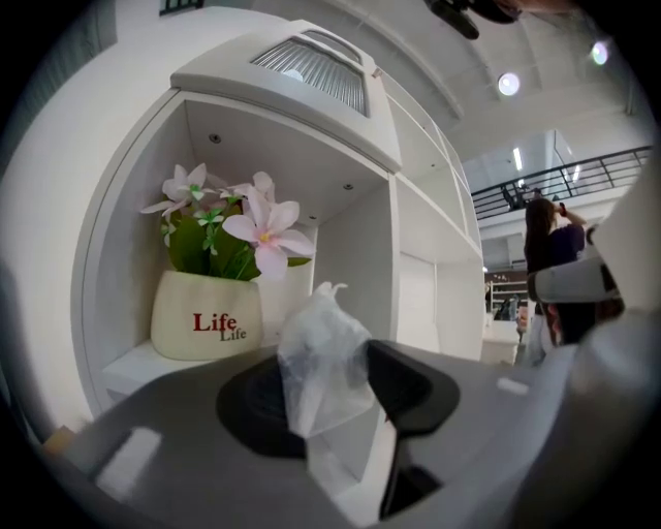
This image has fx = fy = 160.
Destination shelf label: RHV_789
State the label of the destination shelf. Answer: RHV_789
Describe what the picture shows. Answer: A gripper holds a crumpled piece of translucent plastic in front of a white shelf unit with a pot of pink flowers, while a person stands in the background to the right.
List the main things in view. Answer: Potted flowers, white shelves, gripper, crumpled translucent plastic, person, railing, ceiling lights
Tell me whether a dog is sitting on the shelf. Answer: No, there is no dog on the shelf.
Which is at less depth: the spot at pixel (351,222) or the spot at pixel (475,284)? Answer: The spot at pixel (351,222) sits closer.
